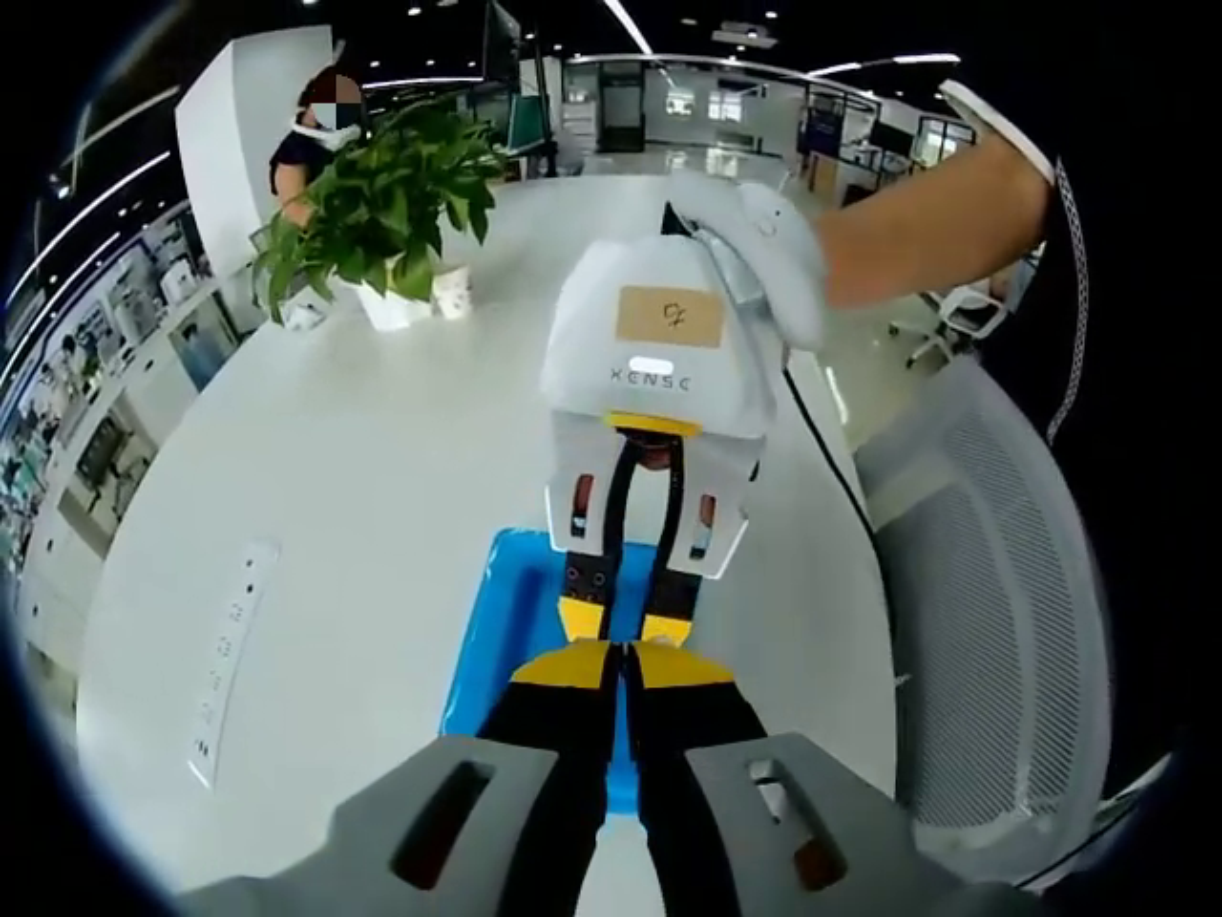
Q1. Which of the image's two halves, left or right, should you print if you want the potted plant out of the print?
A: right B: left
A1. A

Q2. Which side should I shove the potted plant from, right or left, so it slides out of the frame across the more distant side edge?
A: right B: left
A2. B

